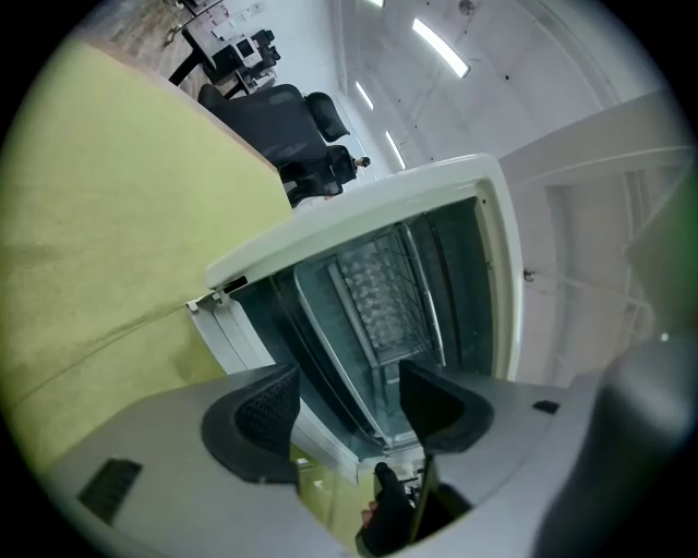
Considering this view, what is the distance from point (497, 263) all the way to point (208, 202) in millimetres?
308

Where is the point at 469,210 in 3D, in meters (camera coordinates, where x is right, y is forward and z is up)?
(0.095, 0.111, 0.057)

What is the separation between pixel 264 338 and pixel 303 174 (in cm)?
144.3

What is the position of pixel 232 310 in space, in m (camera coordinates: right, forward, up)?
(-0.099, 0.121, -0.024)

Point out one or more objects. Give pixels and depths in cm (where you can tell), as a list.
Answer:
- baking tray (376, 299): 37.9 cm
- wire rack (429, 289)

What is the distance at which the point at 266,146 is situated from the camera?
564 millimetres

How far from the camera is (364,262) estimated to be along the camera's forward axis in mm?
358

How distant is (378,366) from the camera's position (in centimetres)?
38.1

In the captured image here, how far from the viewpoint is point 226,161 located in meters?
0.203

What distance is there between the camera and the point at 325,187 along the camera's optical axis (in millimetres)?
1310

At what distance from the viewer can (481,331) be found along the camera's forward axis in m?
0.150

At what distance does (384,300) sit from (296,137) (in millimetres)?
841

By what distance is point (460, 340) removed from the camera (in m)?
0.185

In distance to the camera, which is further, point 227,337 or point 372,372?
point 372,372

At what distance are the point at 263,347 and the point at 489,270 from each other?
21.0 centimetres

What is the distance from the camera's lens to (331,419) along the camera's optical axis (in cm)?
18.3

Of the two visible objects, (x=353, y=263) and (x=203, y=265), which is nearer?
(x=203, y=265)
